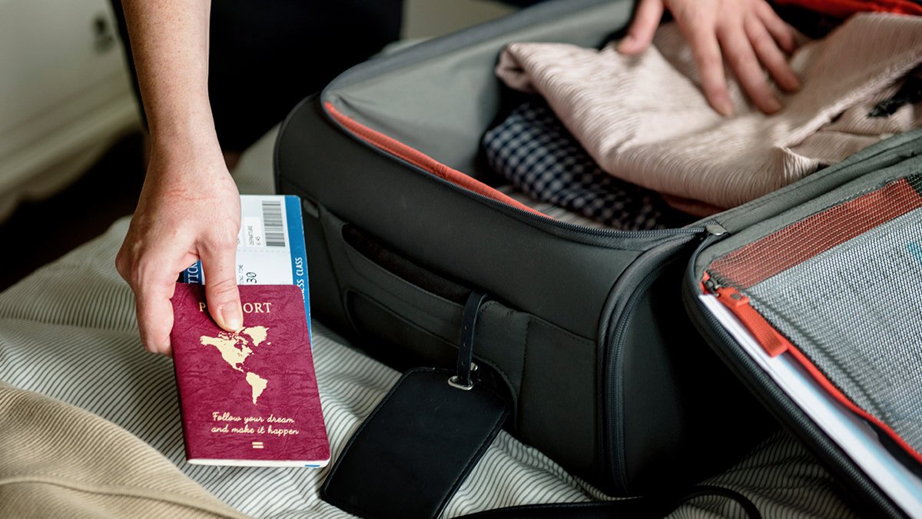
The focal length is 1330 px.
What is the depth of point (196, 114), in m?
0.872
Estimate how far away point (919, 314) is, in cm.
81.5
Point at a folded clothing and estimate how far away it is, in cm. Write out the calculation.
Pixel: (570, 174)
Endpoints: (490, 129), (681, 225)
Apparent size = sqrt((681 - 490)^2 + (225 - 129)^2) = 214 px
Real size: about 17.3 cm
Depth = focal length * real size / apparent size = 1330 * 17.3 / 214 = 107.5 cm
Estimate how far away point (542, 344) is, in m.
0.866
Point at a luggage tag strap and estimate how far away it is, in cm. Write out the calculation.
Pixel: (419, 439)
Endpoints: (355, 514), (485, 297)
Apparent size = sqrt((485 - 355)^2 + (514 - 297)^2) = 253 px
Real size: about 16.8 cm
Depth = focal length * real size / apparent size = 1330 * 16.8 / 253 = 88.3 cm
